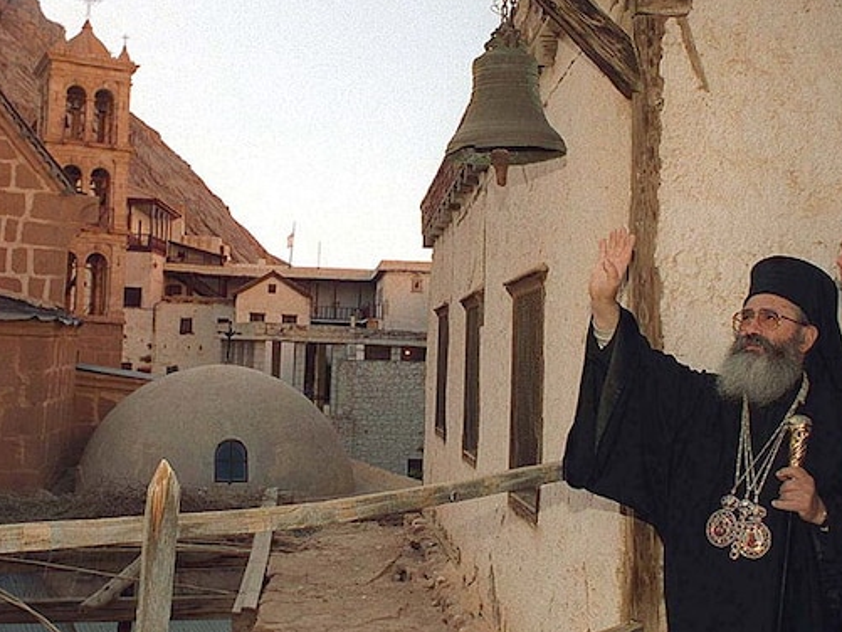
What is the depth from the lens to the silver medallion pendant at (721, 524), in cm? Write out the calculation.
Edges: (726, 495), (723, 548)
True span across the view ≈ 17.3 cm
Apparent span = √((726 - 723)² + (548 - 495)²) = 53 px
Focal length ≈ 910 px
Depth = focal length · true span / apparent span = 910 · 17.3 / 53 = 297.0 cm
